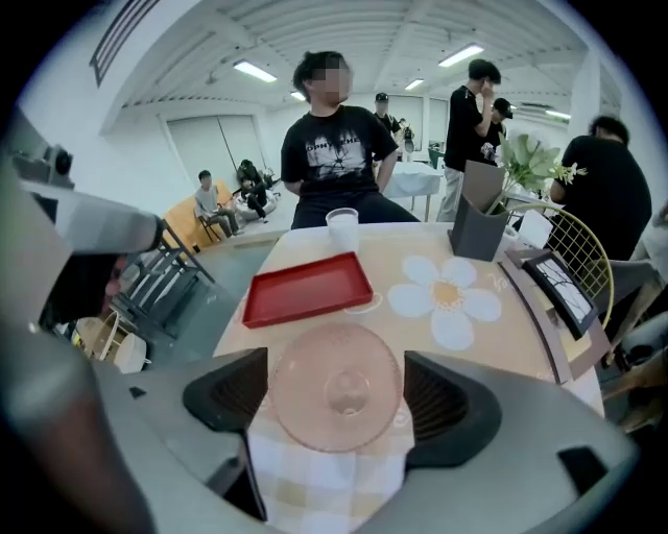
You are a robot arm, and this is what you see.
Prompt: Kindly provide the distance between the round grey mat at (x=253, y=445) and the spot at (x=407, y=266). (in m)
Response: No round grey mat in view, so I can't say.

Prompt: Taking the spot at (x=254, y=239) as the reference, how far behind it is the spot at (x=206, y=165) in depth, in m?
Response: 0.342 m

